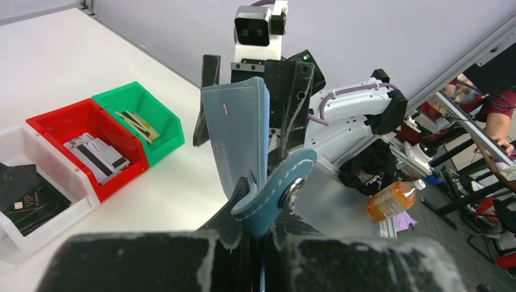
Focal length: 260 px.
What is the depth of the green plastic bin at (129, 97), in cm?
57.6
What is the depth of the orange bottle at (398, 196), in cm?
84.6
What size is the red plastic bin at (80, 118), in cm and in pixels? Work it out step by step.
Real size: about 18.3 cm
Edge pixels: (61, 108), (129, 181)
Size in the image = sqrt((129 - 61)^2 + (181 - 108)^2) = 100 px
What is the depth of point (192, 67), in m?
0.91
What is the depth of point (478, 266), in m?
3.00
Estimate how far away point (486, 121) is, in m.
1.22
